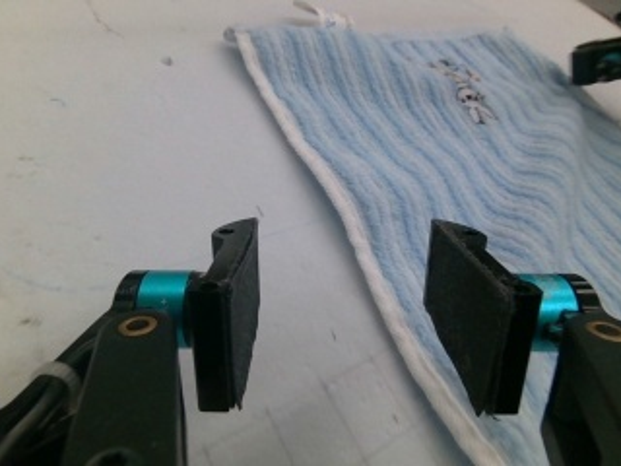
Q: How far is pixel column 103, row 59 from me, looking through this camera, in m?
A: approximately 0.194 metres
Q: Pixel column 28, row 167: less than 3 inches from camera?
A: nope
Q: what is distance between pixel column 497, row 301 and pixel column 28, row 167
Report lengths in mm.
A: approximately 157 millimetres
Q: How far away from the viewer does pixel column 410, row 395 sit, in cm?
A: approximately 13.7 centimetres
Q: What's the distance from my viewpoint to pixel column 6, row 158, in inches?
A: approximately 5.8 inches
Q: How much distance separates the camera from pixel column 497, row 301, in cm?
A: approximately 7.5 centimetres
